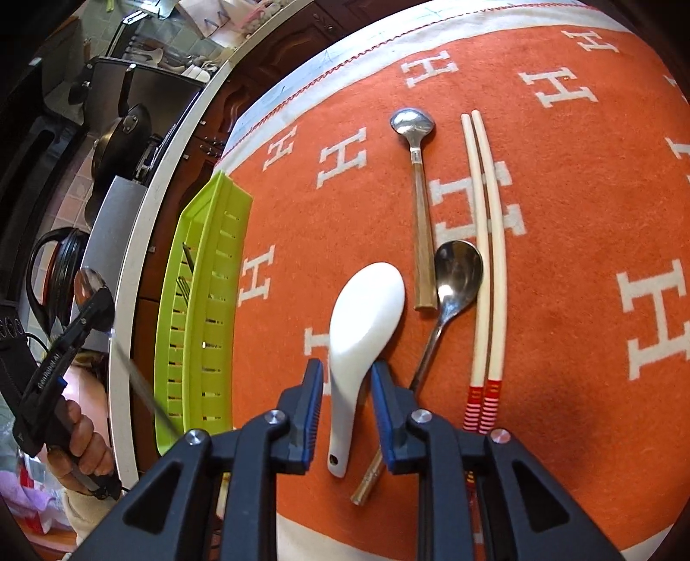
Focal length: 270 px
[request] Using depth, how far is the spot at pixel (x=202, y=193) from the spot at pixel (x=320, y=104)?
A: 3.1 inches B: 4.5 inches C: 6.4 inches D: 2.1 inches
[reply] C
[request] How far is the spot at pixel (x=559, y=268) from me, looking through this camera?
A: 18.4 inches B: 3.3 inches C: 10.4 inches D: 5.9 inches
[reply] B
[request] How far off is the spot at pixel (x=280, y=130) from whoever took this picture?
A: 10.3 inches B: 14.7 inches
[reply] A
